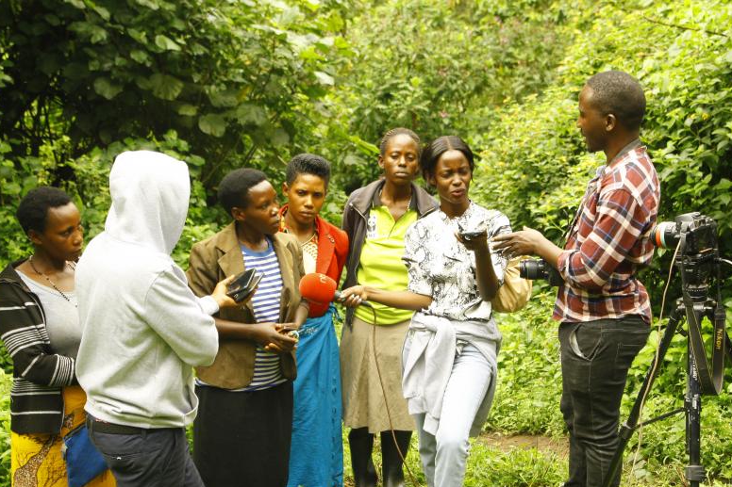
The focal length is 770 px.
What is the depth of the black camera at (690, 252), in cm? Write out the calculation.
Edges: (695, 211), (695, 302)
True size ≈ 30.5 cm
Apparent size = 302 − 211 = 91 px
Depth = focal length × true size ÷ apparent size = 770 × 30.5 ÷ 91 = 258.1 cm
